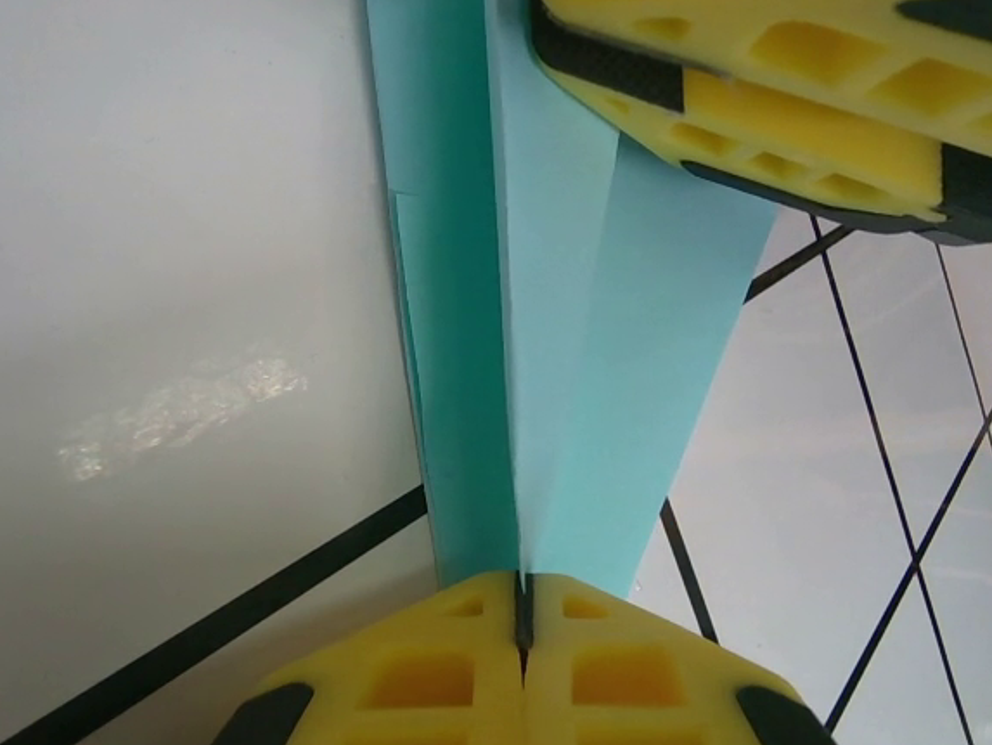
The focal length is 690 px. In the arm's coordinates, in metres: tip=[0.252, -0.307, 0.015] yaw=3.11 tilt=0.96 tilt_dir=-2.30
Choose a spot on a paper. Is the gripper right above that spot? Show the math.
Paper: pixel (553, 338)
Where the gripper would land: (489, 603)
Gap right in the picture ≈ 0.003 m
Gap up in the picture ≈ 0.037 m
Picture right, in the arm's axes = (cos(yaw), sin(yaw)) = (cos(3.11), sin(3.11)) = (-1.000, 0.032)
Picture up, in the arm's axes = (-sin(yaw), cos(yaw)) = (-0.032, -1.000)
Move = gap right × picture right + gap up × picture up = 0.003 × (-1.000, 0.032) + 0.037 × (-0.032, -1.000) = (-0.004, -0.037) m
Goal = tip + move = (0.252, -0.307) + (-0.004, -0.037) = (0.248, -0.344) m
Distance to move = √((-0.004)² + (-0.037)²) = 0.037 m
Lined up (within 0.02 m)? 0.037 ≥ 0.02, so no
